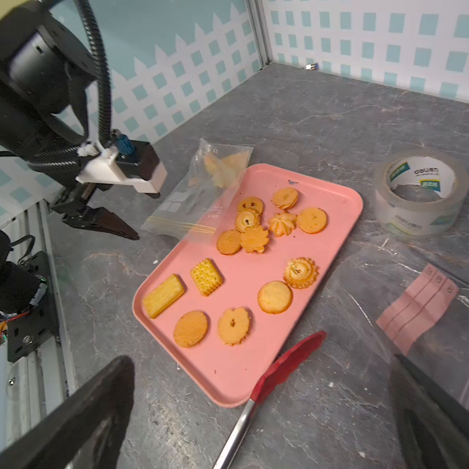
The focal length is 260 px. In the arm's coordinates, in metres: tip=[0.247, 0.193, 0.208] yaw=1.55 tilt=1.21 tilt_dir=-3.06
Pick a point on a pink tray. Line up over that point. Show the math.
Pink tray: pixel (226, 370)
Going straight down, the gripper lands at: (317, 441)
Error right in the picture ≈ -0.092 m
Error up in the picture ≈ 0.059 m
Picture right, in the arm's axes = (cos(yaw), sin(yaw)) = (cos(1.55), sin(1.55)) = (0.021, 1.000)
Picture up, in the arm's axes = (-sin(yaw), cos(yaw)) = (-1.000, 0.021)
Move = error right · picture right + error up · picture up = -0.092 · (0.021, 1.000) + 0.059 · (-1.000, 0.021) = (-0.061, -0.091) m
Target = tip + move = (0.247, 0.193) + (-0.061, -0.091) = (0.186, 0.102) m
Distance to move = √((-0.061)² + (-0.091)²) = 0.110 m
Lined up before the move (within 0.02 m)? 0.110 ≥ 0.02, so no
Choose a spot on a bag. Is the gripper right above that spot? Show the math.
Bag: pixel (187, 215)
Going straight down, the gripper lands at: (317, 441)
Error right in the picture ≈ -0.184 m
Error up in the picture ≈ 0.295 m
Picture right, in the arm's axes = (cos(yaw), sin(yaw)) = (cos(1.55), sin(1.55)) = (0.021, 1.000)
Picture up, in the arm's axes = (-sin(yaw), cos(yaw)) = (-1.000, 0.021)
Move = error right · picture right + error up · picture up = -0.184 · (0.021, 1.000) + 0.295 · (-1.000, 0.021) = (-0.299, -0.178) m
Target = tip + move = (0.247, 0.193) + (-0.299, -0.178) = (-0.052, 0.015) m
Distance to move = √((-0.299)² + (-0.178)²) = 0.348 m
Lined up (within 0.02 m)? 0.348 ≥ 0.02, so no
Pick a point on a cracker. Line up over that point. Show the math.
Cracker: pixel (169, 290)
Going straight down, the gripper lands at: (317, 441)
Error right in the picture ≈ -0.182 m
Error up in the picture ≈ 0.158 m
Picture right, in the arm's axes = (cos(yaw), sin(yaw)) = (cos(1.55), sin(1.55)) = (0.021, 1.000)
Picture up, in the arm's axes = (-sin(yaw), cos(yaw)) = (-1.000, 0.021)
Move = error right · picture right + error up · picture up = -0.182 · (0.021, 1.000) + 0.158 · (-1.000, 0.021) = (-0.162, -0.179) m
Target = tip + move = (0.247, 0.193) + (-0.162, -0.179) = (0.085, 0.014) m
Distance to move = √((-0.162)² + (-0.179)²) = 0.241 m
Lined up before the move (within 0.02 m)? 0.241 ≥ 0.02, so no
